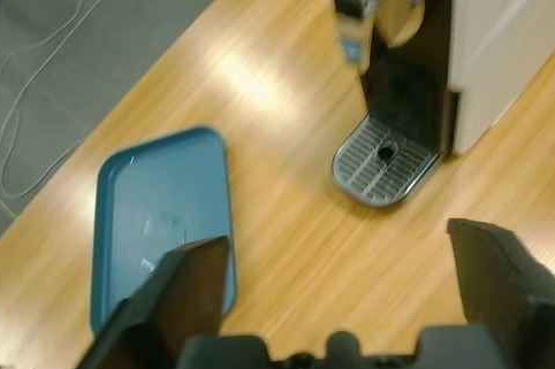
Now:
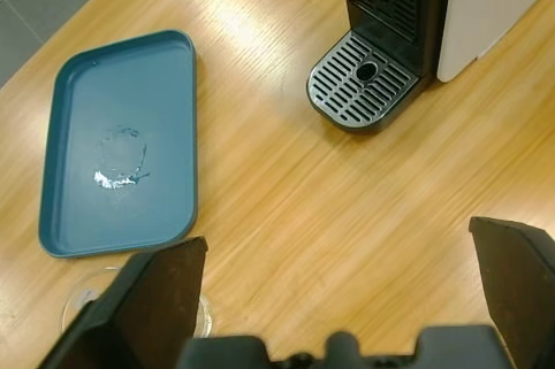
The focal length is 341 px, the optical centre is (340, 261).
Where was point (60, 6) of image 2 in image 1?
[88, 85]
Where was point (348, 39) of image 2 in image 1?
[367, 122]
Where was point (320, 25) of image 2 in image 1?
[338, 108]
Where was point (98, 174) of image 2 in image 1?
[143, 260]
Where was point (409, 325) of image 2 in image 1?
out of view
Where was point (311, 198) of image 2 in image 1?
[344, 271]
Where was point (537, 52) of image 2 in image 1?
[549, 114]
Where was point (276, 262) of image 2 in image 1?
[316, 337]
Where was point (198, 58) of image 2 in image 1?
[228, 147]
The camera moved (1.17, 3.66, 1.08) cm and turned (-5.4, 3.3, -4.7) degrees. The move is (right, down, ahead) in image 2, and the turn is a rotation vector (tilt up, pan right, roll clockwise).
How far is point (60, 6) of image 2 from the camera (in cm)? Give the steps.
Same point in image 1: (88, 85)
Lens distortion: too large to triangulate
Estimated depth ≈ 156.4 cm
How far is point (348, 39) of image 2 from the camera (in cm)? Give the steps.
Same point in image 1: (367, 122)
Lens distortion: small
Corrected for the turn = (367, 122) rotated by (5.4, -3.3, 4.7) degrees = (361, 86)
Parallax in y = 86 − 39 = 47 px
Pixels from centre = 86 − 261 = -175 px
Depth = (focal length × move down − pixels from centre × move ahead) ÷ parallax = (341 × 3.66 − (-175) × 1.08) ÷ 47 = (1248.06 − (-189)) ÷ 47 = 1437.06 ÷ 47 = 30.6 cm
